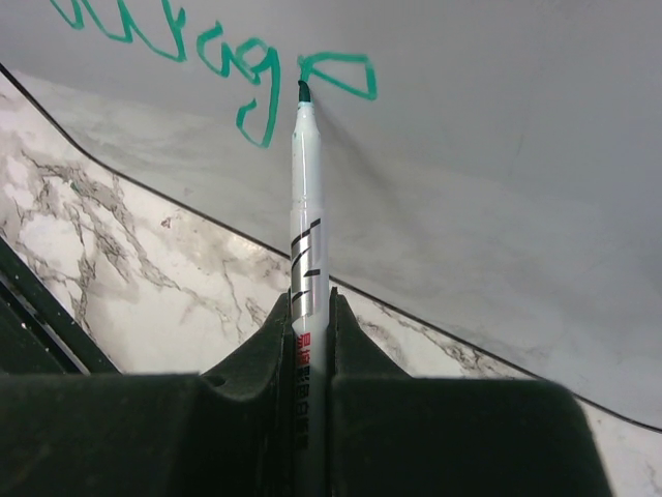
(1) How far does the white marker near (x=302, y=229) lie from the point of view of this shot? (Unit: cm)
Solution: 10.6 centimeters.
(2) dist the surface at (x=68, y=237) to the white marker near (x=302, y=229)? (Unit: cm)
Solution: 27.2 centimeters.
(3) What distance separates the surface at (x=102, y=227) from the camera? (Unit: cm)
Solution: 29.6 centimeters.
